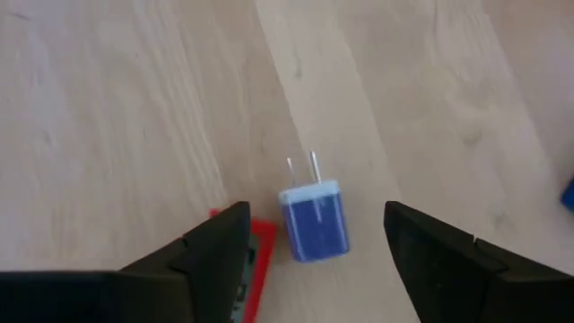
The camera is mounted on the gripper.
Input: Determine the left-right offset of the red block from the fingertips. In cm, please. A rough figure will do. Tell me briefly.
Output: 3 cm to the left, roughly.
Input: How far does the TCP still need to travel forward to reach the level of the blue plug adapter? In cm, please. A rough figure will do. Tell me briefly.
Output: About 2 cm, forward only.
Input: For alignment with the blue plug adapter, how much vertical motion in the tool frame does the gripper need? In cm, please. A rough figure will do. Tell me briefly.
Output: A correction of 2 cm down.
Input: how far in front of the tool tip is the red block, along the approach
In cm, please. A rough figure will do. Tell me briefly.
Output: About 2 cm, forward only.
